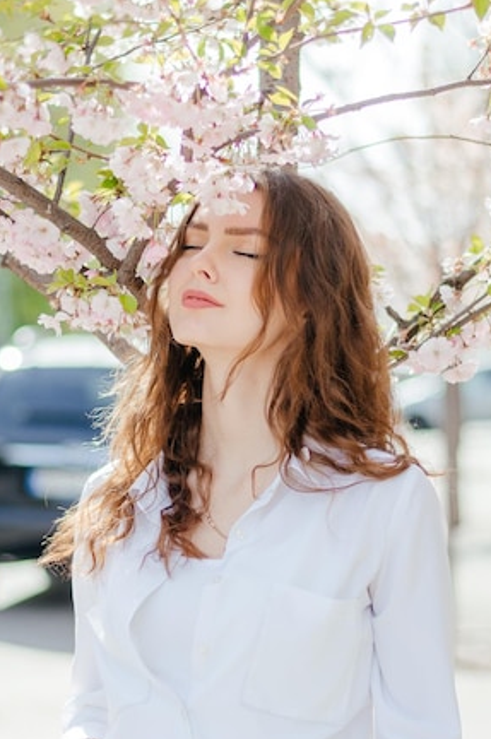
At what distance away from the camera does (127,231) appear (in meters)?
2.31

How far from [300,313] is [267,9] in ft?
2.03

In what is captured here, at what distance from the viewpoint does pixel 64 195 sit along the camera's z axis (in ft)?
8.95

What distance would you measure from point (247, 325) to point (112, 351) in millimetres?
499

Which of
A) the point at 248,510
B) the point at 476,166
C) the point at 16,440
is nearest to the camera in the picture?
the point at 248,510

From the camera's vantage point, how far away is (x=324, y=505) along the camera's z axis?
81.1 inches

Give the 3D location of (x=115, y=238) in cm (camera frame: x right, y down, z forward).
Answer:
(-21, -21, 244)

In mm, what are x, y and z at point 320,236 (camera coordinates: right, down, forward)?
(110, -194, 2247)

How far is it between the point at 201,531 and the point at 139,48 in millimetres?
755

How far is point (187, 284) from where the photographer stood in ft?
7.23

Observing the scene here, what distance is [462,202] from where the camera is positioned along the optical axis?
1295 cm

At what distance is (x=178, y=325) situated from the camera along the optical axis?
220cm

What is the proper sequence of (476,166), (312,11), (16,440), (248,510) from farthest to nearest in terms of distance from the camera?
(476,166), (16,440), (312,11), (248,510)

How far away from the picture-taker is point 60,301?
2427 millimetres

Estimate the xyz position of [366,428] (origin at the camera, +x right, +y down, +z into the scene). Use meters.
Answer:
(0.18, 0.09, 2.21)

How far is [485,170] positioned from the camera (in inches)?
515

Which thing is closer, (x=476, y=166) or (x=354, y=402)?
(x=354, y=402)

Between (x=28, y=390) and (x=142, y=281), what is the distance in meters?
7.42

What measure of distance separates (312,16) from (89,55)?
0.39m

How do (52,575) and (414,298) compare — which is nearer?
(414,298)

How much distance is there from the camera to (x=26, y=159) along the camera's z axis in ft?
7.42

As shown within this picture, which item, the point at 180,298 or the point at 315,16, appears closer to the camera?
the point at 180,298

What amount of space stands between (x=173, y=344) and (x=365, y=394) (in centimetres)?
37
